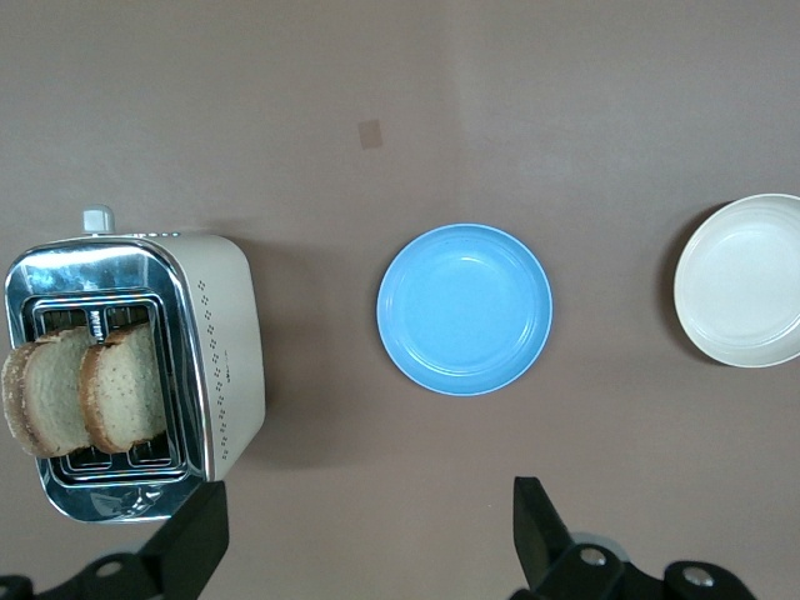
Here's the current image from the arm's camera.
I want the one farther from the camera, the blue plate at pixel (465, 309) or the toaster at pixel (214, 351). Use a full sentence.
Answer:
As for the blue plate at pixel (465, 309) and the toaster at pixel (214, 351), the farther away is the blue plate.
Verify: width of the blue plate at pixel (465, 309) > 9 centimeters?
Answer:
yes
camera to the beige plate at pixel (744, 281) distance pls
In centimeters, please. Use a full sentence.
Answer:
From the viewpoint of this photo, the beige plate at pixel (744, 281) is 54.7 centimeters away.
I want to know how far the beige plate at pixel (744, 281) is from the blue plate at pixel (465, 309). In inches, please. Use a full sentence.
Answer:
The direct distance between the beige plate at pixel (744, 281) and the blue plate at pixel (465, 309) works out to 12.5 inches.
